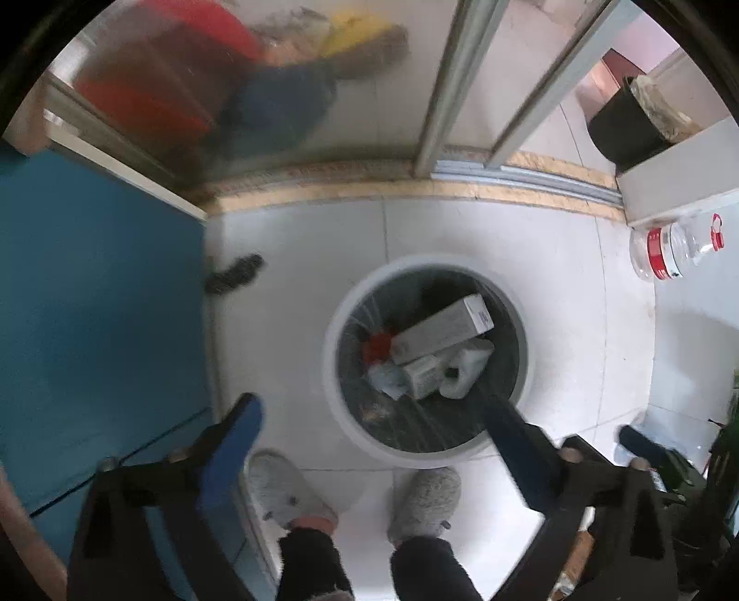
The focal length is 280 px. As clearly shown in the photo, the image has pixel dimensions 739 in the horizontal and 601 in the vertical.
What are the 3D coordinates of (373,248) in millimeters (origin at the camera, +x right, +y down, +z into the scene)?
(4, -139, 590)

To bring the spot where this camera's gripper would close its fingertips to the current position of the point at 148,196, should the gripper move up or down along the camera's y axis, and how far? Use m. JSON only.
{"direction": "up", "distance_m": 0.199}

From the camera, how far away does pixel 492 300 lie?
34.8 cm

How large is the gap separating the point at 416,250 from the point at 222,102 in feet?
1.556

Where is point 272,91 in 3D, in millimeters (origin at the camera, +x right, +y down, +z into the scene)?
(-145, -324, 299)

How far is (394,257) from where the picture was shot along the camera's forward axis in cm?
59.0

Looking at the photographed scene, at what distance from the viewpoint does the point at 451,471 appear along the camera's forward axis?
567 millimetres

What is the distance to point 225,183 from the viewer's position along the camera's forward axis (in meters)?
0.566

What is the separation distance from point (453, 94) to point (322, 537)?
76.4 cm

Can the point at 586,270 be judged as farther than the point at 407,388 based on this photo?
Yes

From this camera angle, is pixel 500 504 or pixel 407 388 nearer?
pixel 407 388

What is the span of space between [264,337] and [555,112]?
1069mm

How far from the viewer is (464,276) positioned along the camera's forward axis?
356mm

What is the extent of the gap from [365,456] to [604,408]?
2.281ft

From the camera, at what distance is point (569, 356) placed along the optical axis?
0.583 metres

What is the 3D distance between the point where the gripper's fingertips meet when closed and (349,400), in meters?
0.217

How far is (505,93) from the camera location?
1.042ft

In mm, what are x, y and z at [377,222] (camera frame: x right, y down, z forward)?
(11, -197, 590)

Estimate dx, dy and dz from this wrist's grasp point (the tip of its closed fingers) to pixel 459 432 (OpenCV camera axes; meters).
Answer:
(0.114, 0.118, 0.200)

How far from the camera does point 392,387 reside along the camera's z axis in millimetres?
435

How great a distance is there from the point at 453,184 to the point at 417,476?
68.0 centimetres

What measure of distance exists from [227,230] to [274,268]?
162mm

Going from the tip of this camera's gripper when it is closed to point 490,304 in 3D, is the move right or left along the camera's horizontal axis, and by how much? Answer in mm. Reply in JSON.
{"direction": "right", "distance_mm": 158}

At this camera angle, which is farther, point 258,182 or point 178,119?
point 258,182

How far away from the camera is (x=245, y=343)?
585mm
